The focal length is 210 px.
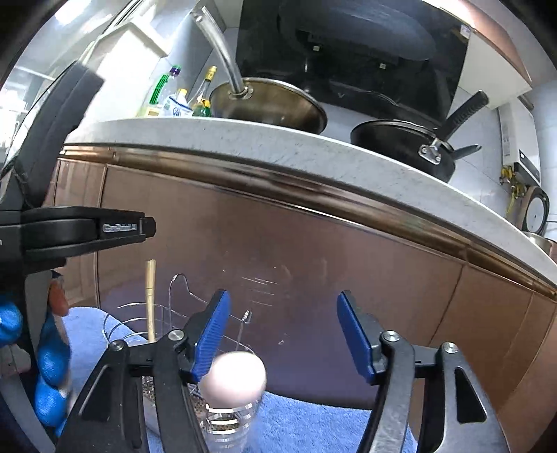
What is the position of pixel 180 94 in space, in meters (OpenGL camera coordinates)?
(-0.355, 0.492, -0.553)

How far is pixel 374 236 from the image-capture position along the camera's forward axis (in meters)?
0.222

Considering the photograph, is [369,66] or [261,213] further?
[369,66]

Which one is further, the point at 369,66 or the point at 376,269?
the point at 369,66

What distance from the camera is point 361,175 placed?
0.682 feet

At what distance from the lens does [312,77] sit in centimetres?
64.1

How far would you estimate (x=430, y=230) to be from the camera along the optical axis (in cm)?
21.3

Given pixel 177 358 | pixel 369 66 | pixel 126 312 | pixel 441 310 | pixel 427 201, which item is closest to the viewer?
pixel 177 358

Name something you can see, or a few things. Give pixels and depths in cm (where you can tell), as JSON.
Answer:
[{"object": "blurred white spoon bowl", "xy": [235, 378], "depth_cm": 10.5}, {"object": "black range hood", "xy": [348, 45]}, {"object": "holder", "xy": [231, 425]}]

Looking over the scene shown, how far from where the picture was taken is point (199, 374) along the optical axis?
6.4cm

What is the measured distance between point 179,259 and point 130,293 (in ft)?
0.424

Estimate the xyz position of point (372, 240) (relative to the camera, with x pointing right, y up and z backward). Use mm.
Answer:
(98, -3, -223)

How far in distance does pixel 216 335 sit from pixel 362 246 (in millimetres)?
182

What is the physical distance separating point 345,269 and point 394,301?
79 millimetres

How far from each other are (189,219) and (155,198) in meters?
0.064

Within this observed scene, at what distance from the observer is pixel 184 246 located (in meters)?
0.248

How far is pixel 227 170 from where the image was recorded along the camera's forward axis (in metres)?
0.230

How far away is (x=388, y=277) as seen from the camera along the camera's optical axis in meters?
0.226
